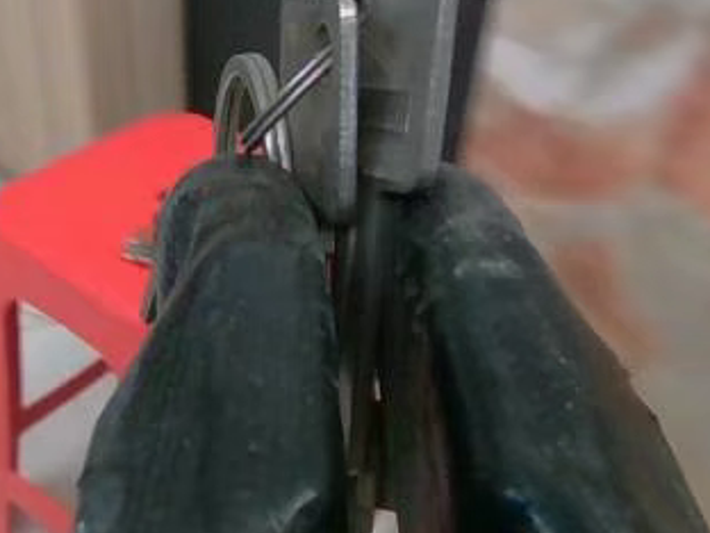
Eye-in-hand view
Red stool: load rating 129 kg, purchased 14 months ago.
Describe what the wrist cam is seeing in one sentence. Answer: Two dark gripper fingers are holding metal keys on a ring, with a red stool and a blurry background behind them.
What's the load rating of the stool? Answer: The stool's load rating is 129 kg.
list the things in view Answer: keys, key ring, gripper fingers, red stool
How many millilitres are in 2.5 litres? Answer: There are 2500 millilitres in 2.5 litres.
What's the depth of point (x=597, y=17) in this frame? Roughly is fine. Answer: About 237 millimeters
